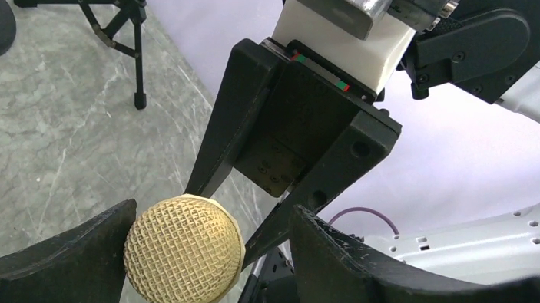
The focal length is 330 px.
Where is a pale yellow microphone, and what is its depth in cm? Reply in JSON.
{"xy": [183, 249], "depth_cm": 11.9}
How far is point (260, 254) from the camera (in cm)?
18.0
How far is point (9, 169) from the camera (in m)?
0.276
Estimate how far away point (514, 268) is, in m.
0.291
